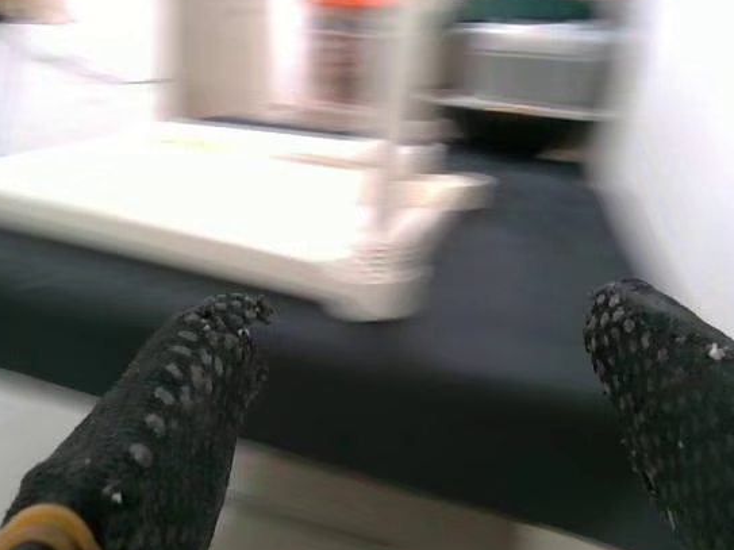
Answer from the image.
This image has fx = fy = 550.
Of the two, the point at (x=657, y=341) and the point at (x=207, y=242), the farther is the point at (x=207, y=242).
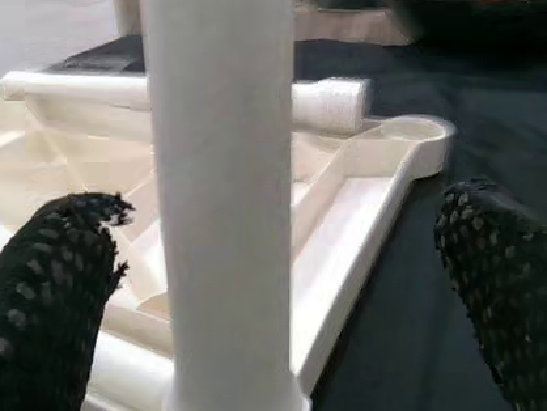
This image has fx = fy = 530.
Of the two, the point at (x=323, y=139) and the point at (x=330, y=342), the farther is the point at (x=323, y=139).
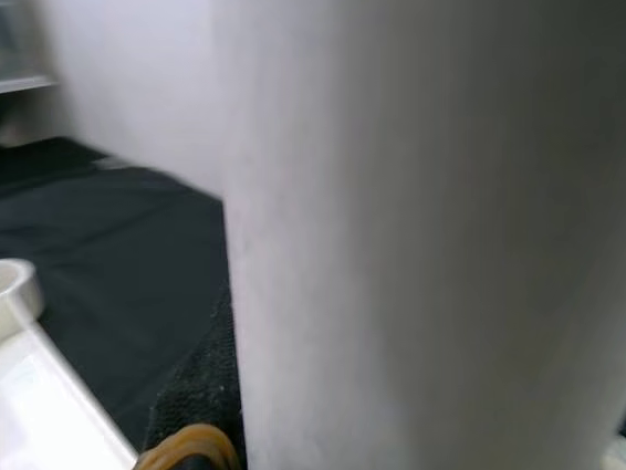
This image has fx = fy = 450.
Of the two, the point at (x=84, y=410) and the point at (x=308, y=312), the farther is the point at (x=84, y=410).
